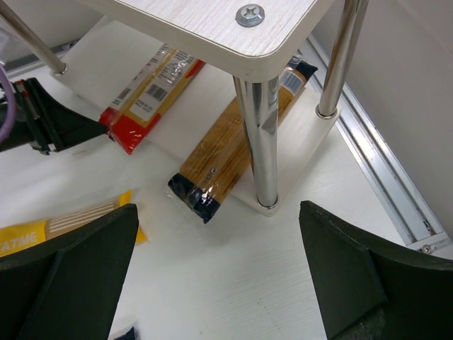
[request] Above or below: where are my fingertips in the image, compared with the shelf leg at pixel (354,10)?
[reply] below
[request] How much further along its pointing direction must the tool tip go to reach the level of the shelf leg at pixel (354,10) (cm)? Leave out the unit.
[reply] 18.1
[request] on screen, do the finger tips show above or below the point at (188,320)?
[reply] above
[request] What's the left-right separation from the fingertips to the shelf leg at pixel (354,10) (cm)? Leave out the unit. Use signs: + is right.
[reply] +11.7
